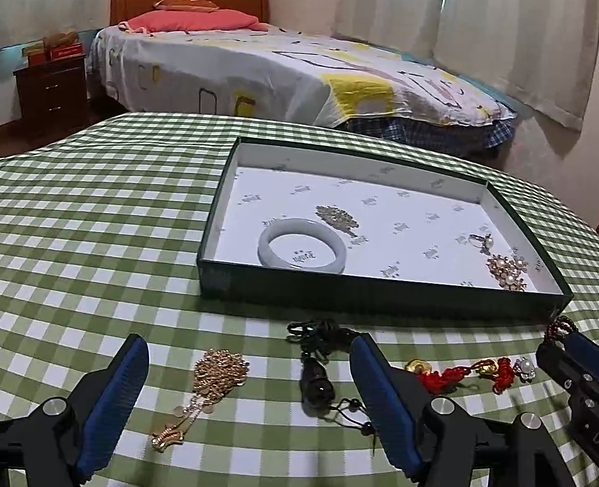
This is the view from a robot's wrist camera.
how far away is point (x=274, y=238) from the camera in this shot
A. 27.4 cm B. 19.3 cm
A. 27.4 cm
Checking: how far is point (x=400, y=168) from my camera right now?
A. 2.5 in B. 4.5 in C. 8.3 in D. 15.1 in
D. 15.1 in
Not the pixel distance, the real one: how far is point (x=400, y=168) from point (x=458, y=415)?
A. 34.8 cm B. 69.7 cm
A. 34.8 cm
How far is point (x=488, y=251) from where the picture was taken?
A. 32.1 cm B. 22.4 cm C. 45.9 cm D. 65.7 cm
A. 32.1 cm
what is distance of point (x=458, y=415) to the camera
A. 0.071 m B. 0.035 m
A. 0.071 m
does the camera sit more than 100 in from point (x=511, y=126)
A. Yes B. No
B. No
